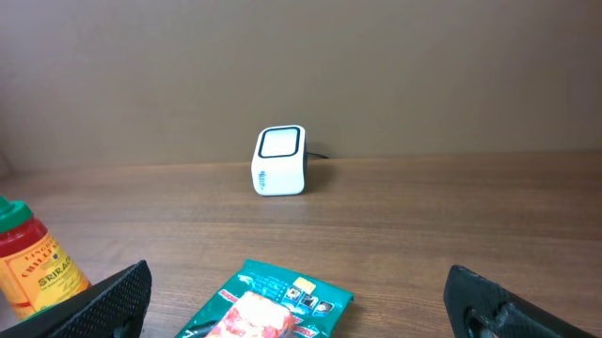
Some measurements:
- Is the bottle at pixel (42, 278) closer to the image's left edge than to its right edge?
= yes
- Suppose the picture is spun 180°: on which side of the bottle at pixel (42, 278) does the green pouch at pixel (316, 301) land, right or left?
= left
